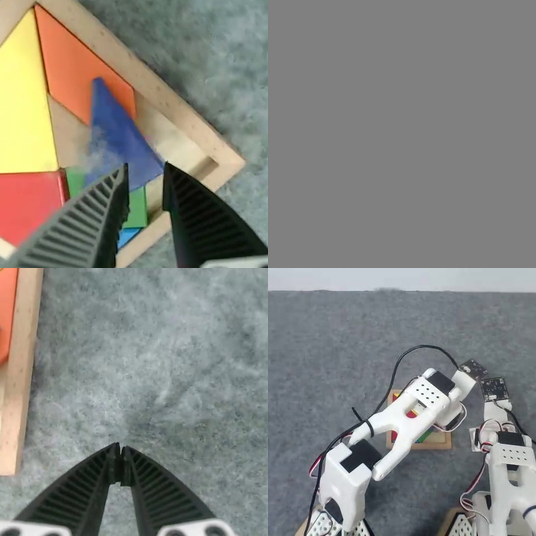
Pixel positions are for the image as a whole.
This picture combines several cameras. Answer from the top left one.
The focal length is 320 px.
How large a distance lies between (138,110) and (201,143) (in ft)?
0.105

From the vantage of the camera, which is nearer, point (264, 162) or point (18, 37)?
point (18, 37)

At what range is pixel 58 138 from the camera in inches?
5.52

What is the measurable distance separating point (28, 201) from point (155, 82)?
8.3 centimetres

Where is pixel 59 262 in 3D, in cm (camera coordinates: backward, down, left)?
(-8.1, 3.2, 1.8)

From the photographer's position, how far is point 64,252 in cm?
8.4

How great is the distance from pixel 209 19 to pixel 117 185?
0.071 m

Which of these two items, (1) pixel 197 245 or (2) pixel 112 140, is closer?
(1) pixel 197 245

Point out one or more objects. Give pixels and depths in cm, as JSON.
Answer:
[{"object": "square wooden tray", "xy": [182, 111], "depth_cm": 13.5}, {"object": "yellow triangle", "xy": [3, 115], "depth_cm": 13.7}, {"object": "orange triangle", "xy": [76, 66], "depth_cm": 12.6}, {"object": "dark blue triangle", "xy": [114, 132], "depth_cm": 13.6}]

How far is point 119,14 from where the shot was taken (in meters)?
0.122

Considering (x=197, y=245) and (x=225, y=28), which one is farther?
(x=225, y=28)

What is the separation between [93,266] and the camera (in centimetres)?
8.0

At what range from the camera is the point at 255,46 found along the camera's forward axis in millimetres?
122

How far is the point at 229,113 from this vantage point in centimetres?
13.5

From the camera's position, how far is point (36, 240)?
89 mm

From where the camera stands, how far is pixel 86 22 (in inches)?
4.76

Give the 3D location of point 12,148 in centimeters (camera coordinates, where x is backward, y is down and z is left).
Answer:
(-14.4, 0.6, 5.2)

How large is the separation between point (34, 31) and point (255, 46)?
8.4cm
